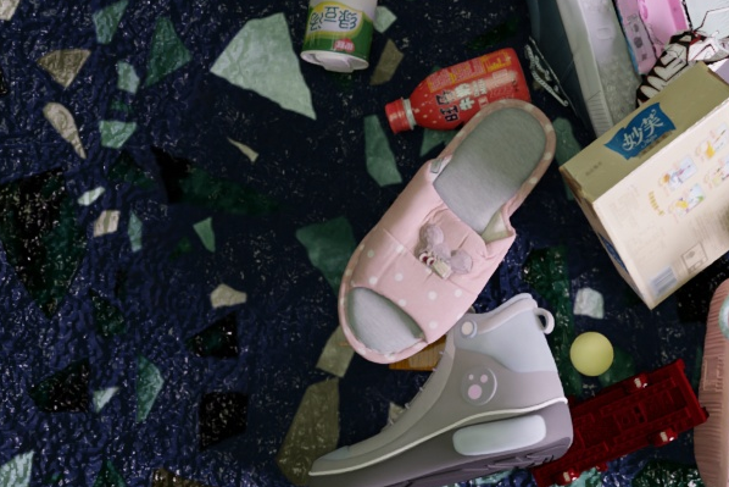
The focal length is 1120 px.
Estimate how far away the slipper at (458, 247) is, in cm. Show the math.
Edge pixels: (545, 113), (354, 350)
Actual size across the view ≈ 27.3 cm
Apparent size = √((545 - 354)² + (350 - 113)²) = 304 px
Depth = focal length · actual size / apparent size = 1120 · 27.3 / 304 = 100.6 cm
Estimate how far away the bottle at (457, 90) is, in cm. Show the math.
Edge pixels: (387, 122), (523, 70)
Actual size across the view ≈ 14.2 cm
Apparent size = √((523 - 387)² + (122 - 70)²) = 146 px
Depth = focal length · actual size / apparent size = 1120 · 14.2 / 146 = 108.9 cm
